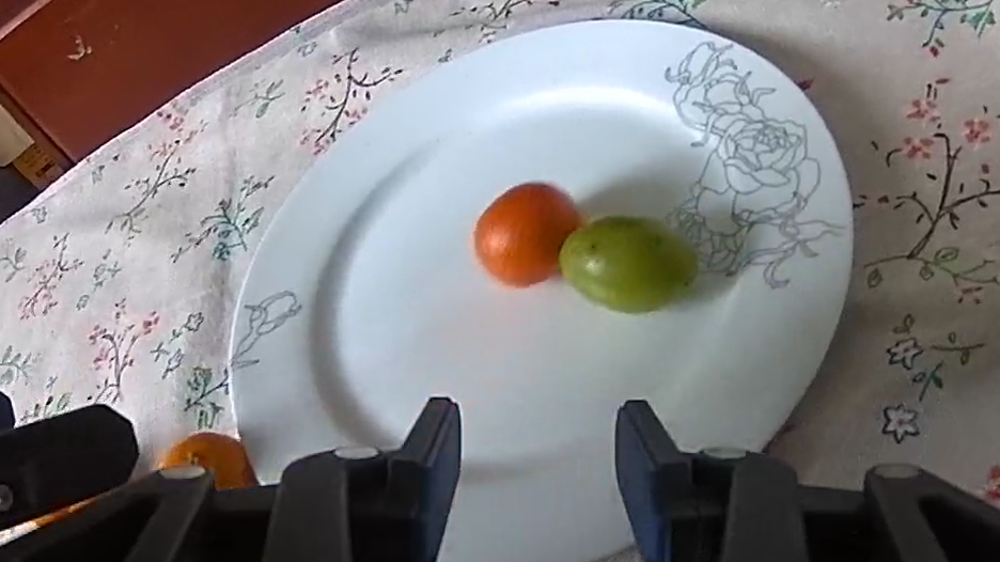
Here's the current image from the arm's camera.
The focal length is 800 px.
> Need the green fruit located at <621, 262>'s length.
37 mm.
> closer to camera: the white plate or the orange fruit located at <526, 223>?
The orange fruit.
> Depth of the green fruit located at <621, 262> from the viewer?
209 mm.
> Edge to edge, how wide is the green fruit located at <621, 262>?
25 mm.
